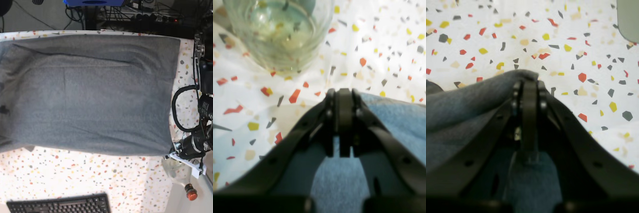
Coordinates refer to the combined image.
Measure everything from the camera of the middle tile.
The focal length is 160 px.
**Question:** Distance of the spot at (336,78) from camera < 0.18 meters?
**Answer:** No.

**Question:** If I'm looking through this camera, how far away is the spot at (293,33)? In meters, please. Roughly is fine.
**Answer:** About 0.22 meters.

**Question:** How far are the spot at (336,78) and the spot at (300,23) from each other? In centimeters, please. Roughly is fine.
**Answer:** The distance is about 9 centimeters.

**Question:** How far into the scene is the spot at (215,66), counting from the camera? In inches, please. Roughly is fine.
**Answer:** Around 8 inches.

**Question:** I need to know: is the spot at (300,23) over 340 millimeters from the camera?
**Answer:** No.

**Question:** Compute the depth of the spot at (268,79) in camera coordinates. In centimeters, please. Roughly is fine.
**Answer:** Roughly 21 centimeters from the viewpoint.

